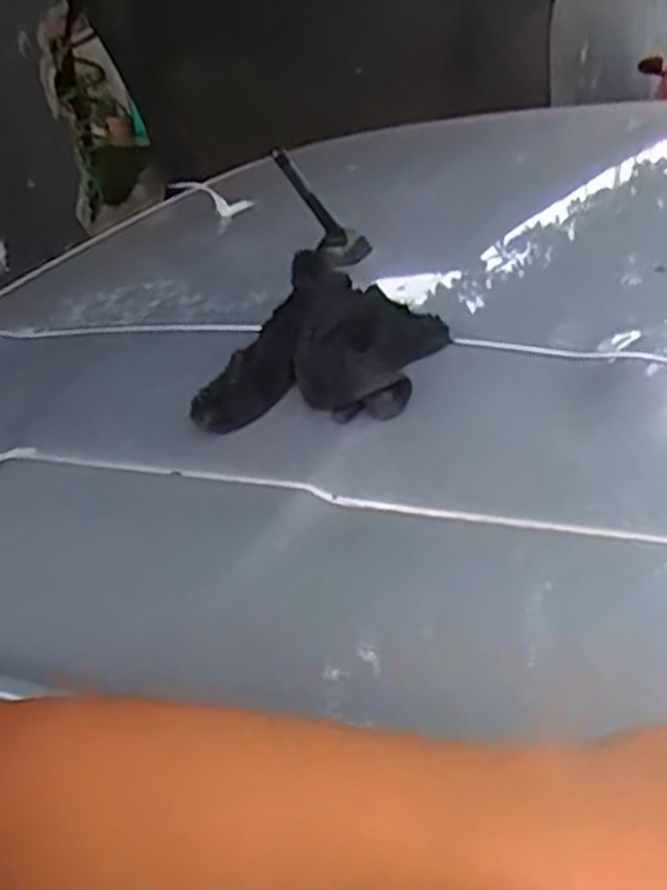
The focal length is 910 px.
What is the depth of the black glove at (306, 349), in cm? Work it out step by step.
Endpoints: (325, 254), (201, 429)
Physical size ≈ 15.5 cm
Size in pixels = √((325 − 201)² + (429 − 254)²) = 214 px
Distance from the camera = focal length × physical size / size in pixels = 910 × 15.5 / 214 = 65.9 cm
